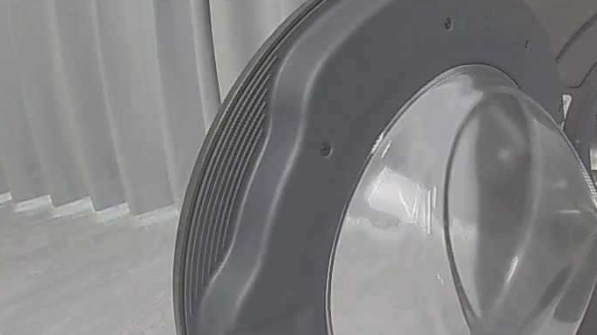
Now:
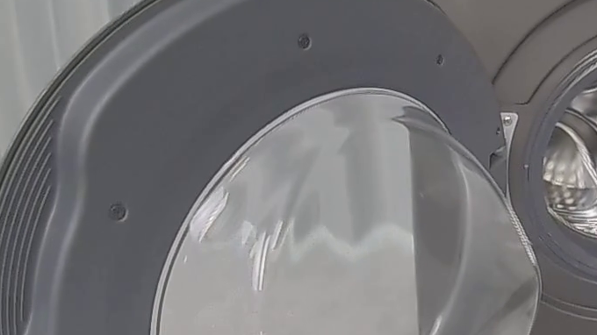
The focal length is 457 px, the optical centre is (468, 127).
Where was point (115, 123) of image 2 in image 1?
[329, 78]
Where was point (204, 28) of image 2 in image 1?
[389, 8]
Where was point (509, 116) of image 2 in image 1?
[566, 97]
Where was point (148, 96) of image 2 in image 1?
[352, 58]
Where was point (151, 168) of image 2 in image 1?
[349, 117]
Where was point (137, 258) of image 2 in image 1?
[332, 191]
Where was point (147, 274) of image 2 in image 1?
[336, 205]
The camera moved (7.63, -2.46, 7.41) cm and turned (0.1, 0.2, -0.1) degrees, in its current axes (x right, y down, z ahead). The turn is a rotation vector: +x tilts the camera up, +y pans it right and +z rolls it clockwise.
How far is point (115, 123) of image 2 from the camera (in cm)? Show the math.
Match in image 1: (329, 78)
Lens distortion: too large to triangulate
Estimated depth ≈ 16.7 cm
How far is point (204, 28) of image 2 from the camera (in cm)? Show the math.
Match in image 1: (389, 8)
Lens distortion: too large to triangulate
Estimated depth ≈ 19.5 cm
